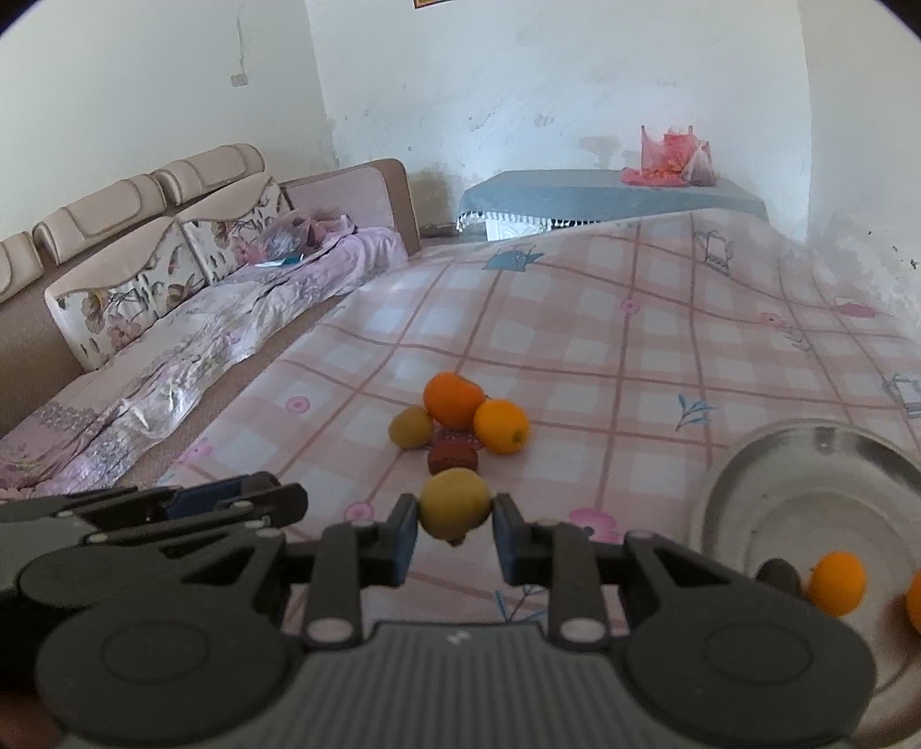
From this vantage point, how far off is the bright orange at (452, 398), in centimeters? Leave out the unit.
26.6
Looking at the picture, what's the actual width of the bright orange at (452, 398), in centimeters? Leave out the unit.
3.6
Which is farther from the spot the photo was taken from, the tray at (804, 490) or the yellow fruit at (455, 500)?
tray
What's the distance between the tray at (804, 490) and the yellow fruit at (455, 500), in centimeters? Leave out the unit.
21.6
